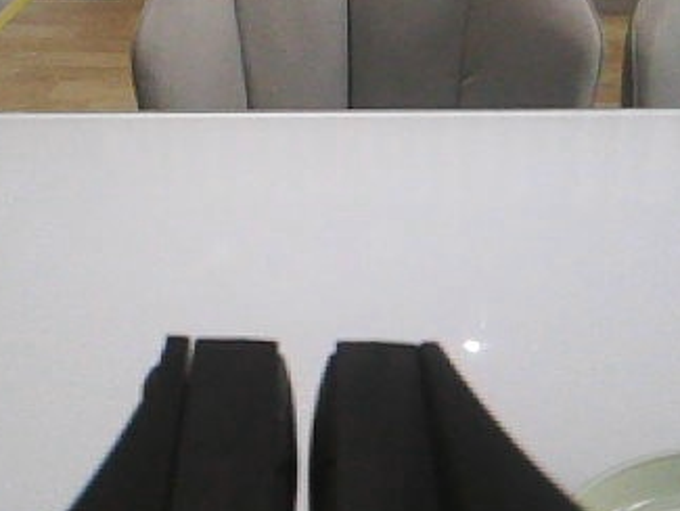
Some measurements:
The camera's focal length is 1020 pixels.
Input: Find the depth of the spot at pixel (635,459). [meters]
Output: ~0.475 meters
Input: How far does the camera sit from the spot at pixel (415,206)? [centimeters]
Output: ~73.4 centimeters
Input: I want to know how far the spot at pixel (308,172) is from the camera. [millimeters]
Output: ~780 millimeters
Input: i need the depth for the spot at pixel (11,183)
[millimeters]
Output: ~761 millimeters
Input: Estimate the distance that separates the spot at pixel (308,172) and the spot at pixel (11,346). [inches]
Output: ~10.8 inches
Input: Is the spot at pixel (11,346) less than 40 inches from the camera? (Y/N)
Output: Y
